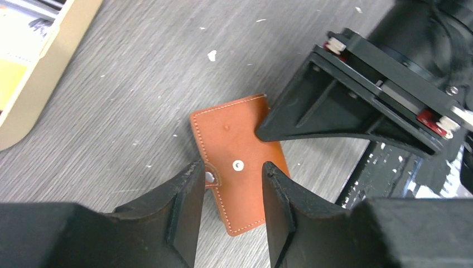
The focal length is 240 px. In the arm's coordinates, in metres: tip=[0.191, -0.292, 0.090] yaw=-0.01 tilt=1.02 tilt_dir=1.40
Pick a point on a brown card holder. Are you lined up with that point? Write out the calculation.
Brown card holder: pixel (235, 153)
Spot straight below the gripper: (219, 164)
Offset right in the image ≈ 0.014 m
Offset up in the image ≈ 0.009 m
Image right, in the arm's axes = (cos(yaw), sin(yaw)) = (cos(-0.01), sin(-0.01)) = (1.000, -0.010)
Image up, in the arm's axes = (-sin(yaw), cos(yaw)) = (0.010, 1.000)
Move = offset right * image right + offset up * image up = 0.014 * (1.000, -0.010) + 0.009 * (0.010, 1.000) = (0.014, 0.009) m
New position = tip + move = (0.191, -0.292) + (0.014, 0.009) = (0.205, -0.283) m
Length of the move = sqrt(0.014^2 + 0.009^2) = 0.017 m
Lined up (within 0.02 m)? 0.017 < 0.02, so yes
